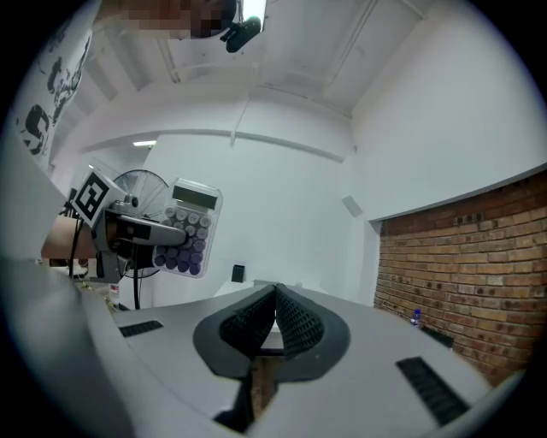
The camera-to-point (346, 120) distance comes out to 5.4 feet.
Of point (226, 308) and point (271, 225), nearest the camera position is point (226, 308).
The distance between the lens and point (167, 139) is 4.2 feet.
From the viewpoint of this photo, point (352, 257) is 4.1 feet away.
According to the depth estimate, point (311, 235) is 4.2 feet from the camera.
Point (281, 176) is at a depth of 4.5 feet.
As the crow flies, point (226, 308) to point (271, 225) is 3.9 feet.
